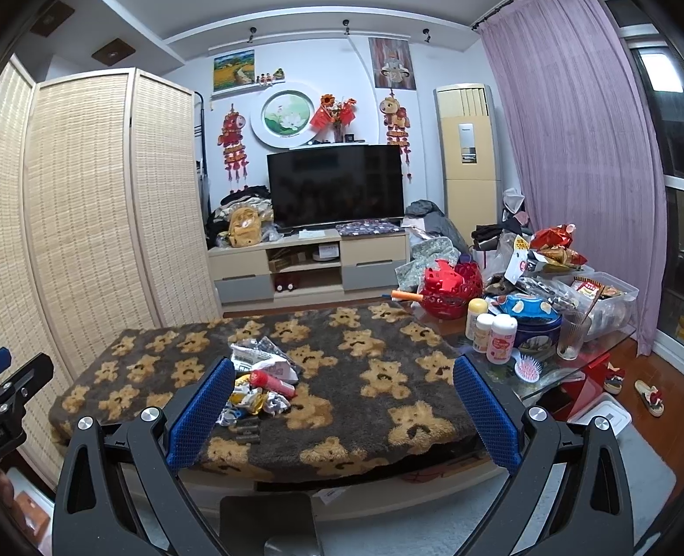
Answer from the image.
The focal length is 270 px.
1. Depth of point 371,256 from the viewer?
In this image, the depth of point 371,256 is roughly 6 feet.
